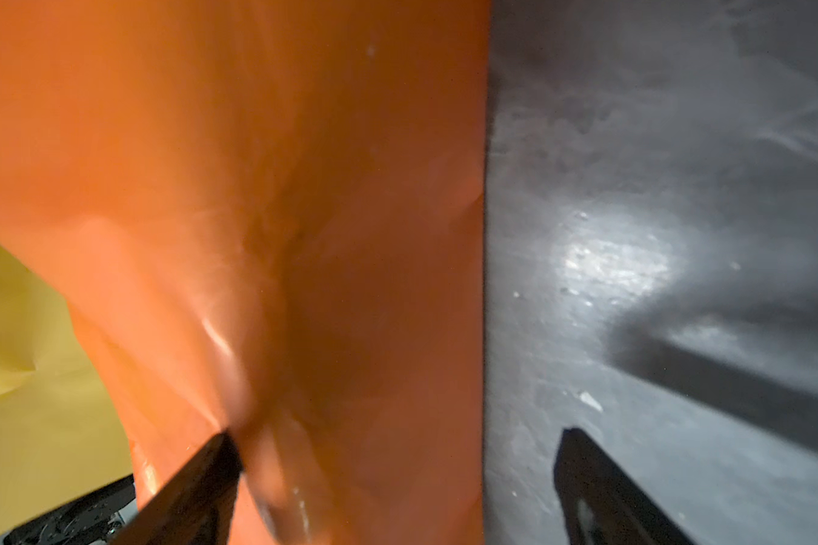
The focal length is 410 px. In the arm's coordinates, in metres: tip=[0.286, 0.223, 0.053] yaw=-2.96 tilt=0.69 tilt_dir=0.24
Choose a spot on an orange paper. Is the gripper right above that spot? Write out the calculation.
Orange paper: at (198, 118)
Spot straight below the gripper: (472, 350)
Offset right in the picture ≈ -0.027 m
Offset up in the picture ≈ 0.071 m
Picture right, in the arm's axes = (cos(yaw), sin(yaw)) = (cos(-2.96), sin(-2.96)) = (-0.984, -0.181)
Picture up, in the arm's axes = (-sin(yaw), cos(yaw)) = (0.181, -0.984)
Move = offset right × picture right + offset up × picture up = -0.027 × (-0.984, -0.181) + 0.071 × (0.181, -0.984) = (0.039, -0.065) m
Goal = tip + move = (0.286, 0.223) + (0.039, -0.065) = (0.325, 0.158) m
Distance to move = √(0.039² + (-0.065)²) = 0.076 m
Lined up (within 0.02 m)? 0.076 ≥ 0.02, so no
